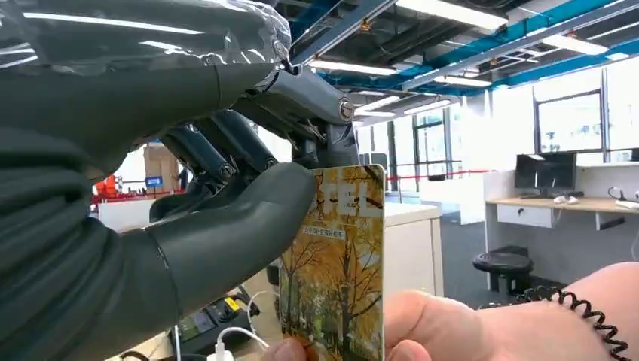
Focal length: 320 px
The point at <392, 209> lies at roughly 18.8 inches from the camera.
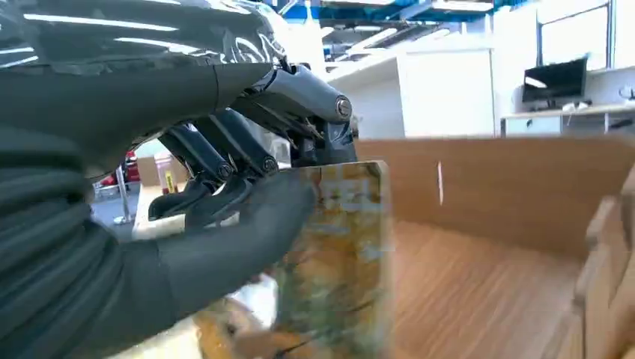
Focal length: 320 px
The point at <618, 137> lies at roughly 5.3 inches from the camera.
